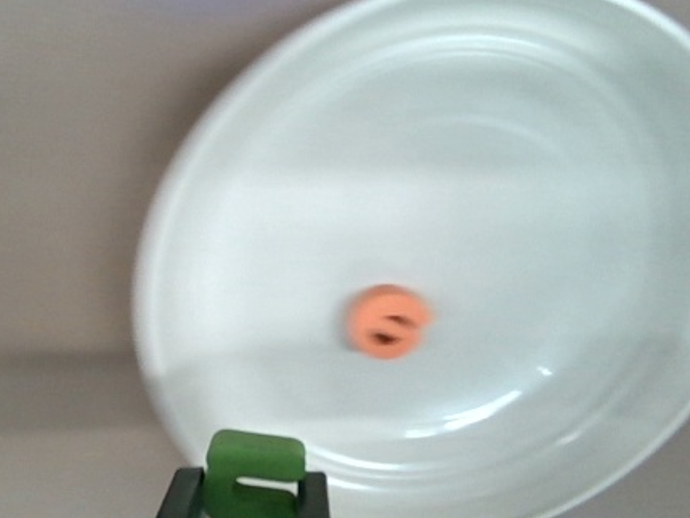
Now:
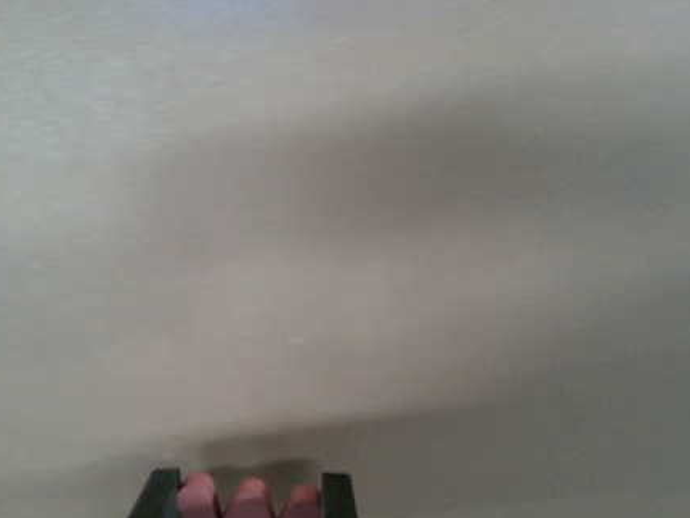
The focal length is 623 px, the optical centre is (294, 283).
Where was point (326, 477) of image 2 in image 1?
on the gripper
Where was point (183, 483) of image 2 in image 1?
on the gripper
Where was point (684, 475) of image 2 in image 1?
out of view
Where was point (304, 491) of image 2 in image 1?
moved
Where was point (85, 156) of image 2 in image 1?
out of view
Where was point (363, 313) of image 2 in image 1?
out of view
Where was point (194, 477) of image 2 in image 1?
moved
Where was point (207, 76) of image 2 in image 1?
out of view
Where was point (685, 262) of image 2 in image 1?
out of view
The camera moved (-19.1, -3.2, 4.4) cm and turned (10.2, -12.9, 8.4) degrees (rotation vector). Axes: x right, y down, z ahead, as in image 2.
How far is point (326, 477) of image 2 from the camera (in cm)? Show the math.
Match in image 1: it moves with the camera, so can't triangulate
Depth by eye ≈ 15.2 cm
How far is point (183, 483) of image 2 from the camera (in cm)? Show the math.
Match in image 1: it moves with the camera, so can't triangulate
Depth by eye ≈ 15.7 cm
